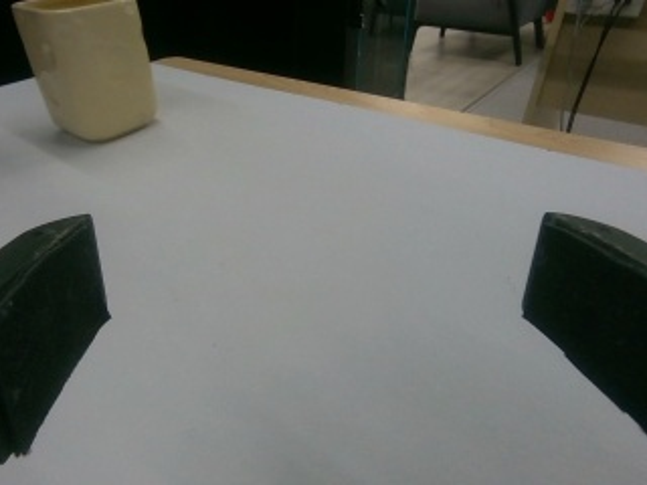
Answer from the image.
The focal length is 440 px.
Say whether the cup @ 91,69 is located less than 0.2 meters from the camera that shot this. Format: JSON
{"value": false}
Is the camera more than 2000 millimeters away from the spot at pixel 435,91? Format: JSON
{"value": true}
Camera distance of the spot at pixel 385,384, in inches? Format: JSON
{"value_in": 7.4}
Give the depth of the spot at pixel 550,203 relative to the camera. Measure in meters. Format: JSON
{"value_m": 0.308}
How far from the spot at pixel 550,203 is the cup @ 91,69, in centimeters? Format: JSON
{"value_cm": 36.4}
